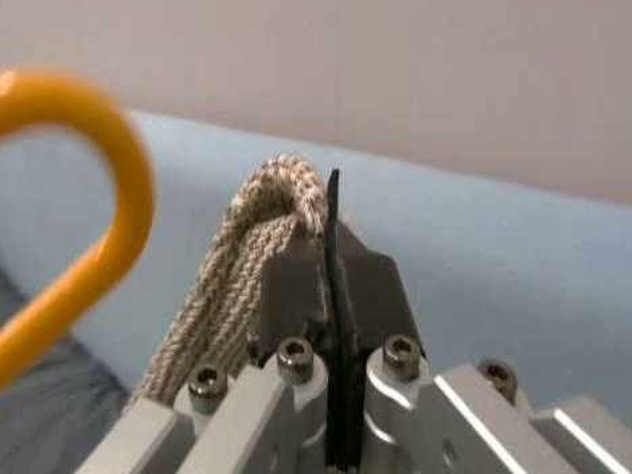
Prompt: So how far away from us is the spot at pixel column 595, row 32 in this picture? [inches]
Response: It's about 15.2 inches away.

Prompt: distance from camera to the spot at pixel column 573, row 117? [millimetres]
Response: Roughly 412 millimetres from the viewpoint.

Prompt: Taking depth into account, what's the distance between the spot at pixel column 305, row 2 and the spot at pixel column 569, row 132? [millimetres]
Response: That's roughly 302 millimetres.

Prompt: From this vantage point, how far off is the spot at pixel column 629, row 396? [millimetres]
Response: Depth: 321 millimetres.

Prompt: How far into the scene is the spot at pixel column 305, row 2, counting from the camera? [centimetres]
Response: 52.7 centimetres or so.

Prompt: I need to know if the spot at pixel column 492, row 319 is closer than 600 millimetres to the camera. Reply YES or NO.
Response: YES.

